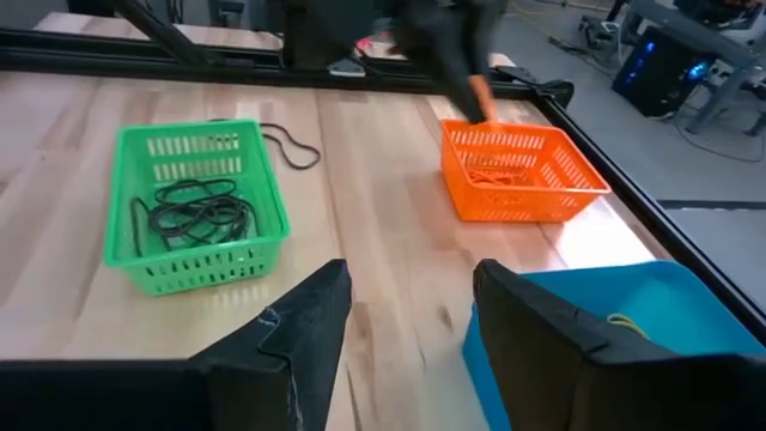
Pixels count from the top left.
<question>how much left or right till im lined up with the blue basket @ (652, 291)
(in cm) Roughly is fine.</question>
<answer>Measured sideways from the fingers, the position of the blue basket @ (652, 291) is 21 centimeters to the right.</answer>
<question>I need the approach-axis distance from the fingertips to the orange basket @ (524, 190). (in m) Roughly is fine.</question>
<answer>The approach depth from the fingertips to the orange basket @ (524, 190) is about 0.25 meters.</answer>
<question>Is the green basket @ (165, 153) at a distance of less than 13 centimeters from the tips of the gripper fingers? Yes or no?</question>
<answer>No.</answer>
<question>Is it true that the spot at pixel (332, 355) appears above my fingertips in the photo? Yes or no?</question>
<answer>No.</answer>
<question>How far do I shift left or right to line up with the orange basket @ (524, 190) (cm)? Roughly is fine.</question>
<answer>The left/right displacement of the orange basket @ (524, 190) relative to the tool tip is 12 centimeters to the right.</answer>
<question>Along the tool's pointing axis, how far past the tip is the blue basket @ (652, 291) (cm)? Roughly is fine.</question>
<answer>The remaining forward travel before the fingers are even with the blue basket @ (652, 291) is 18 centimeters.</answer>
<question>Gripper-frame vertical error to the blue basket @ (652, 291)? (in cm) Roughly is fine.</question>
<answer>In the gripper frame, the vertical correction needed to align with the blue basket @ (652, 291) is 12 centimeters down.</answer>
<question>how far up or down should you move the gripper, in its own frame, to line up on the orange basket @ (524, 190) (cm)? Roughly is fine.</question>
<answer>The TCP, moving up or down in the end effector's frame to center on the orange basket @ (524, 190), needs to go 5 centimeters down.</answer>
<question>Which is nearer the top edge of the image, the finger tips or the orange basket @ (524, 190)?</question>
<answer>The orange basket @ (524, 190) is closer to the top edge than the finger tips.</answer>
